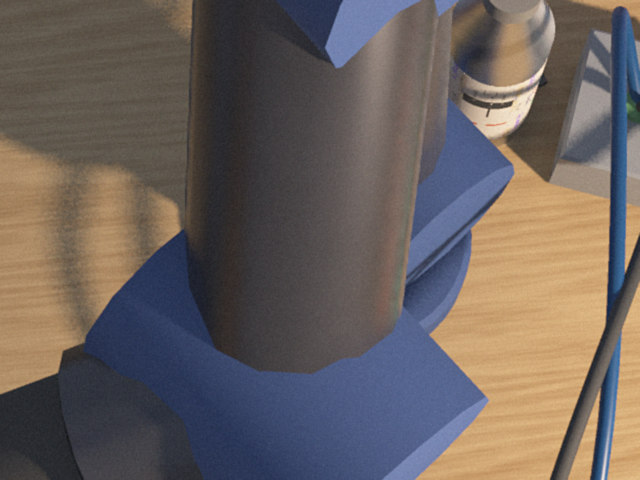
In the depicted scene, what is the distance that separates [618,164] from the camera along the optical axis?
0.816 metres

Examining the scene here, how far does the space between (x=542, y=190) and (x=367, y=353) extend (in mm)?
457

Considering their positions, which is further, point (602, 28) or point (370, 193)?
point (602, 28)

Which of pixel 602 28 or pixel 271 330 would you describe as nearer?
pixel 271 330

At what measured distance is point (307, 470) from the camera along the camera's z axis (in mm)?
556

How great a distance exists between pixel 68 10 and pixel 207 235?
1.695ft

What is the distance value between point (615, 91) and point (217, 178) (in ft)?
1.177

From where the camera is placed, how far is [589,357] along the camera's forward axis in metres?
0.976

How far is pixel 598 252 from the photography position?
99.5 centimetres

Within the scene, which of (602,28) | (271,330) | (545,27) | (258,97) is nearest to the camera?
(258,97)

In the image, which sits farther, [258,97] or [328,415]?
[328,415]

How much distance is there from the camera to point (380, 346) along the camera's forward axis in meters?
0.571

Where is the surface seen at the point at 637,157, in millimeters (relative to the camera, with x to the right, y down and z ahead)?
(177, -46, 962)

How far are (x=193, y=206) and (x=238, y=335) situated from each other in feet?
0.146

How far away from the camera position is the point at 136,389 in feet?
1.907

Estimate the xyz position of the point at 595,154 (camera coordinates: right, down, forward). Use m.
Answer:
(0.154, -0.048, 0.963)

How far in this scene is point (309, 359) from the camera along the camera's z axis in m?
0.558

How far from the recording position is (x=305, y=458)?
1.826ft

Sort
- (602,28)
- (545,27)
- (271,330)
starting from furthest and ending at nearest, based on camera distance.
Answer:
(602,28), (545,27), (271,330)

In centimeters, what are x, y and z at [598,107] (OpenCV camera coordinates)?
(15.7, -7.5, 97.1)

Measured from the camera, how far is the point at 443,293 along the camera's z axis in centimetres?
94.9

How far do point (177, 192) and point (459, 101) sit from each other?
173mm

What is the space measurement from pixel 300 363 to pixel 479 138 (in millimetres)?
281
